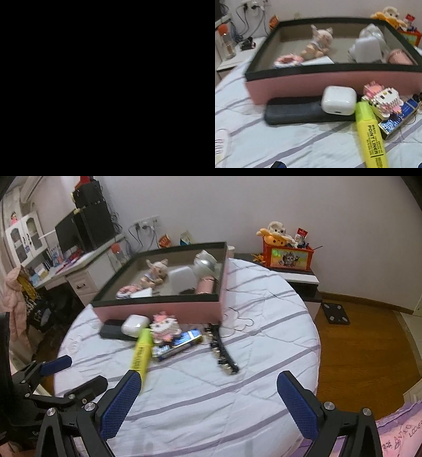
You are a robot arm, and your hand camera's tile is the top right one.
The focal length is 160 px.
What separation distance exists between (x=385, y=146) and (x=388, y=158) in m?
0.017

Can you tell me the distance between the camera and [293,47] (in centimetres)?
37.5

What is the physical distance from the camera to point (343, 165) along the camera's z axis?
0.500 feet

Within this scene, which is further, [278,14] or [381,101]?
[278,14]

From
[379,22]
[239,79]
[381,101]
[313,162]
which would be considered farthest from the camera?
[379,22]

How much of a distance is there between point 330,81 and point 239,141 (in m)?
0.152

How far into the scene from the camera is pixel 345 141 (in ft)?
0.579

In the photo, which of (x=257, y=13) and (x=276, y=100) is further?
(x=257, y=13)

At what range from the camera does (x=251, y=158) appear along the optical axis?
0.166 m

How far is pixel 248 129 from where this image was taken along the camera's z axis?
0.202 metres

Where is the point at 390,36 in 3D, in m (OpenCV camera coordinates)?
(0.168, -0.123, 0.347)

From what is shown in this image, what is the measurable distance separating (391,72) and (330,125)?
113mm

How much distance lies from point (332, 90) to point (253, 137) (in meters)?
0.123

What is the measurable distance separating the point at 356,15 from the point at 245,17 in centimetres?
87.9

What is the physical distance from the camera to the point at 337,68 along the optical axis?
207 millimetres

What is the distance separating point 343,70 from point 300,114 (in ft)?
0.269

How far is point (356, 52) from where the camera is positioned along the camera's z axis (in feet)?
0.892

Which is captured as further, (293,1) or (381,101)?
(293,1)

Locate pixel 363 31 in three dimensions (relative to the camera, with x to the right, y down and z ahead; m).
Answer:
(0.097, -0.126, 0.343)

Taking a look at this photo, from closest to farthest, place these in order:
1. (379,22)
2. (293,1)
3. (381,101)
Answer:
(381,101)
(379,22)
(293,1)

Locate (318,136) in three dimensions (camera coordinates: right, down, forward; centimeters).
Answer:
(-0.1, 6.4, 18.6)

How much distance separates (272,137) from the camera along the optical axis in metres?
0.189

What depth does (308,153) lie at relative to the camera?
16.8 centimetres
